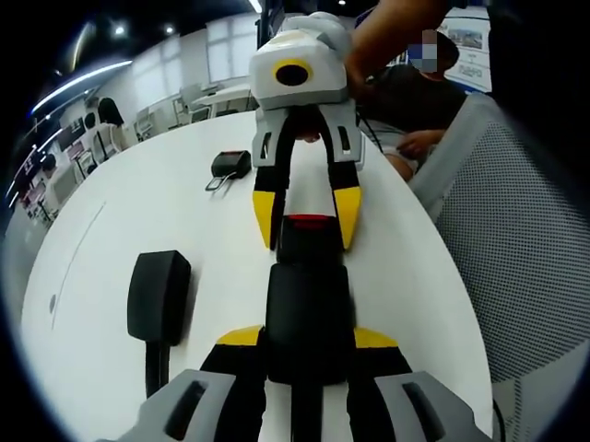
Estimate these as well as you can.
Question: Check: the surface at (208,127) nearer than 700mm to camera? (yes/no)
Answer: yes

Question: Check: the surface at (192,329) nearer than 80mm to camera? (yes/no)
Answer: no

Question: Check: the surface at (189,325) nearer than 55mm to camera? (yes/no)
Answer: no

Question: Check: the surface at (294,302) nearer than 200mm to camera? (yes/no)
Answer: yes

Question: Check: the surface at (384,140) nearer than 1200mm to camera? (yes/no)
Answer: yes

